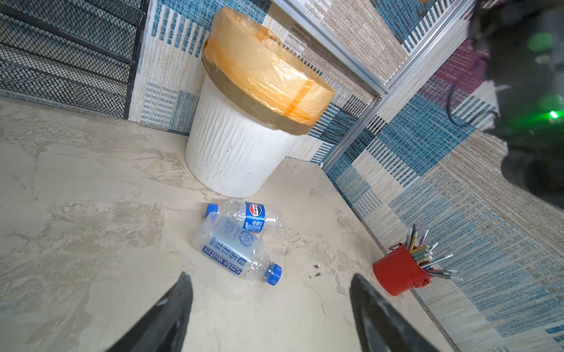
Relative to the camera, point (414, 226) is deeper than point (221, 232) by 22.3 cm.
Relative to the camera, point (434, 38) is deeper than point (291, 318) by 31.5 cm.
The scene depth at point (266, 115) is 33.1 cm.
From point (266, 115) to point (50, 122) it is 39.9 cm.
Point (228, 290) appears at a camera distance of 32.6 cm.
The distance between the lens and point (50, 122) is 36.2 cm.
Taking depth into account, point (228, 290) and point (221, 232) are 9.0 cm apart.
